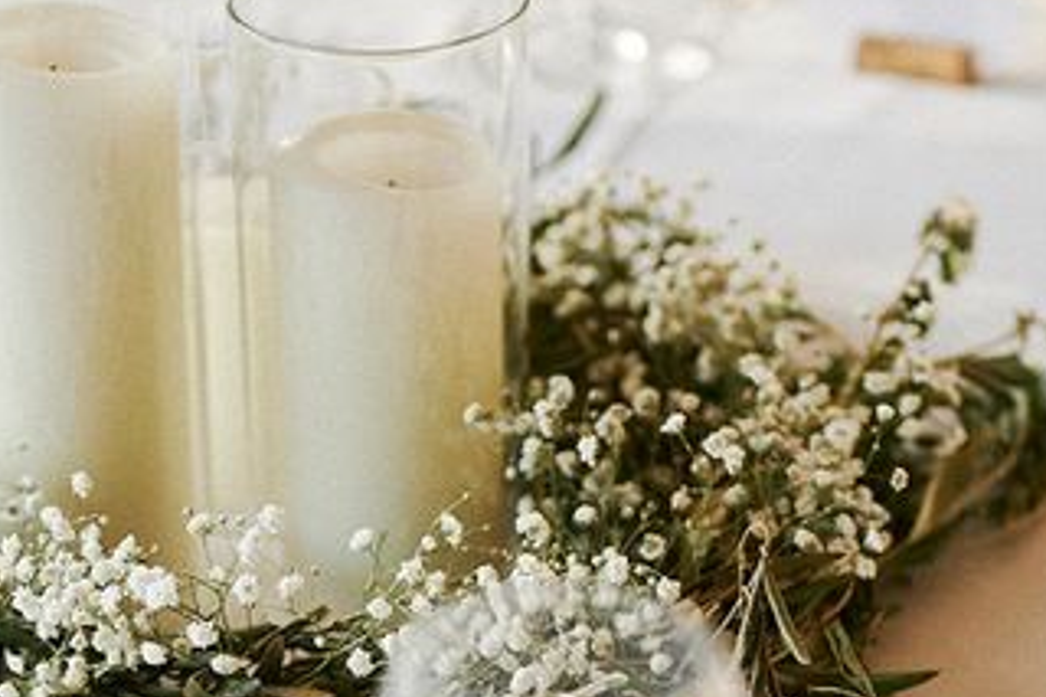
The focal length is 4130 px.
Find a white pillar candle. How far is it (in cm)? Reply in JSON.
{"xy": [60, 253], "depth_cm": 111.0}
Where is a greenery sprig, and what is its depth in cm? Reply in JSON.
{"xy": [116, 669], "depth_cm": 107.0}
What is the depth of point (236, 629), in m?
1.096
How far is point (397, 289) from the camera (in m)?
1.095
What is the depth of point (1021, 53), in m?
1.492
